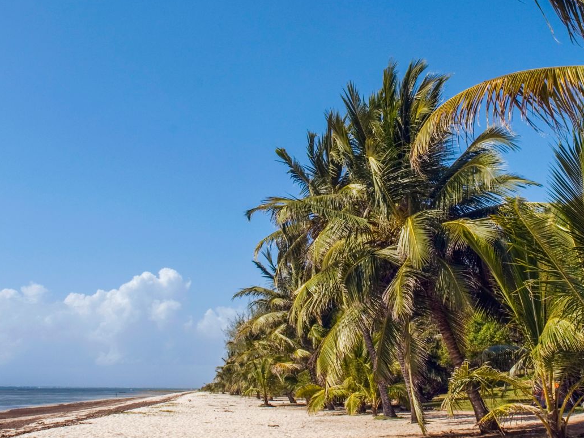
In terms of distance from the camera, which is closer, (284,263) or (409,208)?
(409,208)

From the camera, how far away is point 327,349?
12549 millimetres

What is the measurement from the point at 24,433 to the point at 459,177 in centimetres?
1484

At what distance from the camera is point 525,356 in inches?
374

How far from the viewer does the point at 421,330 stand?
42.8 ft

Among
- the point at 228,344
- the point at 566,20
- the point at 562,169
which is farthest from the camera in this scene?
the point at 228,344

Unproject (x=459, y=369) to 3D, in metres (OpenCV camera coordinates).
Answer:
(2.78, 2.47, 9.79)

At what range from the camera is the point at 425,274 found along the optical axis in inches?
442

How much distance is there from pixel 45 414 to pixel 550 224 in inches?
1281

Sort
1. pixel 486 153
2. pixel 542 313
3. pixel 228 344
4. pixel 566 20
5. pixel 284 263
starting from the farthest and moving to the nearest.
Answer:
pixel 228 344
pixel 284 263
pixel 486 153
pixel 542 313
pixel 566 20

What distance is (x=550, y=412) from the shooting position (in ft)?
30.3

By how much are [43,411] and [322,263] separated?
104 feet

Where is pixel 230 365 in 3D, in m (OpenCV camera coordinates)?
(-4.50, 11.15, 47.57)

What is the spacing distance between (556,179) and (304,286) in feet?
22.0

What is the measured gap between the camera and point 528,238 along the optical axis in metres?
7.88

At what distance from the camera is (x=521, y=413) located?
17404 millimetres

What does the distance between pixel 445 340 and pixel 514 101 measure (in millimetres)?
7309

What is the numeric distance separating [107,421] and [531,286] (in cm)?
1824

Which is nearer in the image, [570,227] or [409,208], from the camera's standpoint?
[570,227]

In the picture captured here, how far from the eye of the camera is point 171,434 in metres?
16.6

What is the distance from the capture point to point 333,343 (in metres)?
12.6

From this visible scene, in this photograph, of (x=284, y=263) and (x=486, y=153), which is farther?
(x=284, y=263)

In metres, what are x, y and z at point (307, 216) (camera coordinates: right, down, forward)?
(0.43, -0.07, 14.83)
